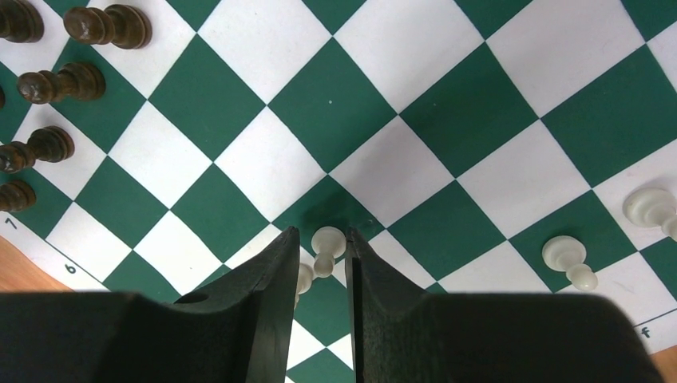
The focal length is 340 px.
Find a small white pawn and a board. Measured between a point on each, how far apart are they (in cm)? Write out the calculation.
Small white pawn: pixel (565, 253), depth: about 13.8 cm
Board: pixel (445, 124), depth: about 13.0 cm
Offset across the image: about 7.2 cm
Depth offset = 13.8 - 13.0 = 0.8 cm
Total distance = sqrt(offset across the image^2 + depth offset^2) = sqrt(7.2^2 + 0.8^2) = 7.2 cm
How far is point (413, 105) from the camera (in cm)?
12.9
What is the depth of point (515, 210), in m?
0.141
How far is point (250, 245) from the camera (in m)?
0.166
